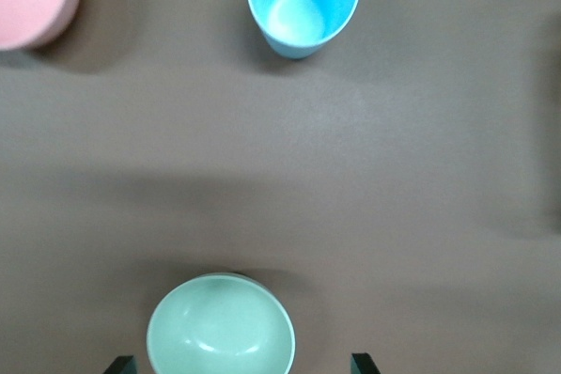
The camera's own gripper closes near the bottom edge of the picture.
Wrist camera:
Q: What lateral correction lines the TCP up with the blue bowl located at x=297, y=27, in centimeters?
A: 3.6 right
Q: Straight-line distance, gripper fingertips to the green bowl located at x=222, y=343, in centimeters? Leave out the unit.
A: 22.8
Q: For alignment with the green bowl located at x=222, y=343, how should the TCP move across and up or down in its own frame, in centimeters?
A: 3.6 left, 8.7 down
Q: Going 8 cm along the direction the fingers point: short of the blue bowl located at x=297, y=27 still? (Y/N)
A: Y
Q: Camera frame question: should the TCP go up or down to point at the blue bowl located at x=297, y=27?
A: up
